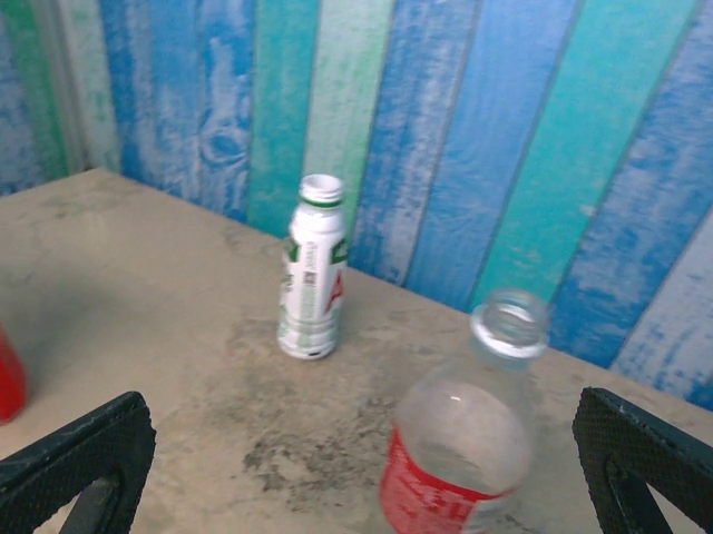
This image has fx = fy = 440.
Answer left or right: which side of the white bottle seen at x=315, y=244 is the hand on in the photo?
Right
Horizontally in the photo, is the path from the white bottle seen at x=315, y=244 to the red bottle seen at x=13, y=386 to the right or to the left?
Left
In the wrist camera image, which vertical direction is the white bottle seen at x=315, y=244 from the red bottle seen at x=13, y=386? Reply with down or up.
Up
